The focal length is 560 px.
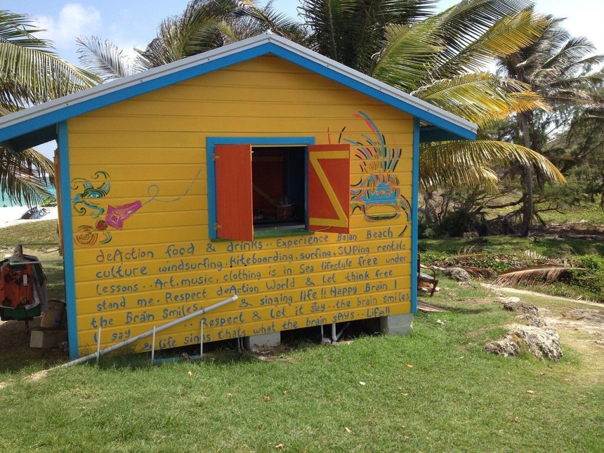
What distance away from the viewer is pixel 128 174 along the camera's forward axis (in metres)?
6.18

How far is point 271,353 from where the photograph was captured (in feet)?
23.0

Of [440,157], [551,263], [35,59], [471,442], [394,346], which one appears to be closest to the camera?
[471,442]

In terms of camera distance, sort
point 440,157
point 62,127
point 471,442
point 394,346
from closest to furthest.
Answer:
point 471,442 < point 62,127 < point 394,346 < point 440,157

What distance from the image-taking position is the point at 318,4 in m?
11.7

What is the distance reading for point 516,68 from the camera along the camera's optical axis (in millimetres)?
23672

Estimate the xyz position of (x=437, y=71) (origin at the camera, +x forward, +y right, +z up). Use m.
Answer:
(12.29, 2.98, 3.42)

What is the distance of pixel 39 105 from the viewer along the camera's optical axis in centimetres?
554

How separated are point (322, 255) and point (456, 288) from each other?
5.94 m

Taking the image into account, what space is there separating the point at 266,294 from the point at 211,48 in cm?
871

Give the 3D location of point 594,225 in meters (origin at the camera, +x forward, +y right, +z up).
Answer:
(26.73, 13.98, 0.04)

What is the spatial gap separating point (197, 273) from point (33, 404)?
2219mm

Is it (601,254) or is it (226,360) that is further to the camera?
(601,254)

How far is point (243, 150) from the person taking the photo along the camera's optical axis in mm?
6109

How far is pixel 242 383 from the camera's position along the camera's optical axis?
5.91 metres

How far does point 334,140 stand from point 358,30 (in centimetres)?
572

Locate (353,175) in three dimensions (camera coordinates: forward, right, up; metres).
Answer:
(7.23, 0.67, 0.66)

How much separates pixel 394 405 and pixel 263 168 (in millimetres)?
5357

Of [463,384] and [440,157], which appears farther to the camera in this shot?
[440,157]

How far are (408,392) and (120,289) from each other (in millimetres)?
3345

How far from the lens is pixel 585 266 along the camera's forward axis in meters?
14.1

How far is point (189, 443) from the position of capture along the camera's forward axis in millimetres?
4578

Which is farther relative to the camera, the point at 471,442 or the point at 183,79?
the point at 183,79
